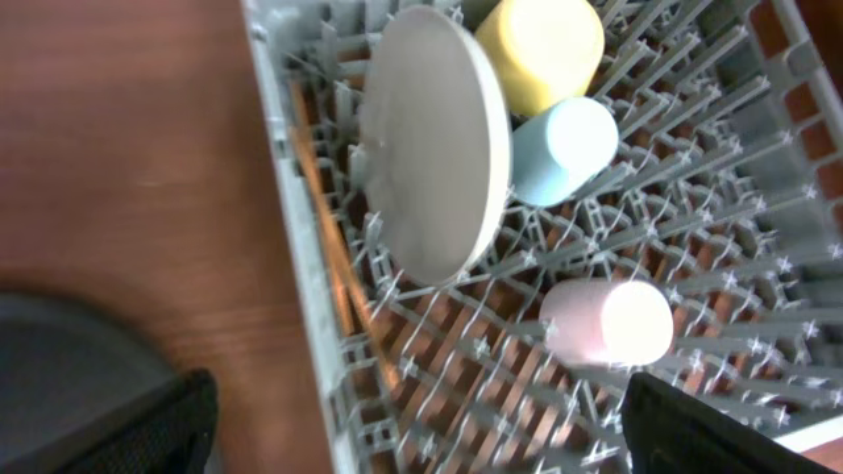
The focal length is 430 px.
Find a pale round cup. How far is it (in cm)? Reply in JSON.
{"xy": [607, 317], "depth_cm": 30.3}
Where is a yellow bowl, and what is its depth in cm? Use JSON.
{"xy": [540, 34], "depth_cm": 36.2}
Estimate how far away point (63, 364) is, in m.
0.338
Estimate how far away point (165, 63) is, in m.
0.409
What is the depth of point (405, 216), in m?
0.319
